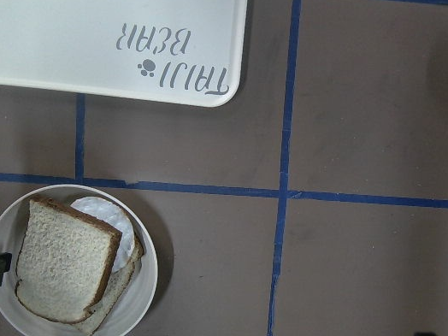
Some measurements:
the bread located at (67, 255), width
The real width of the bread located at (67, 255) is roughly 107 mm.
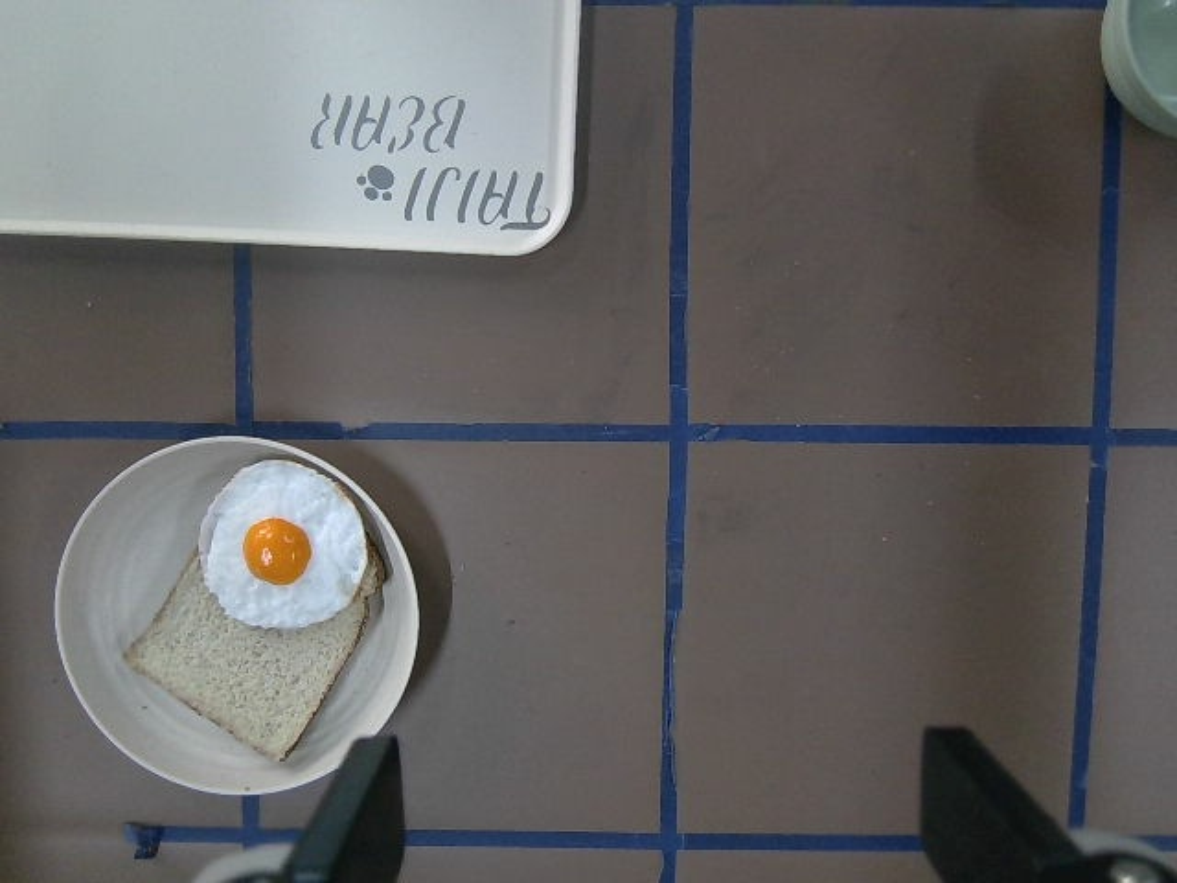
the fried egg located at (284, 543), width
The real width of the fried egg located at (284, 543) is roughly 90 mm.
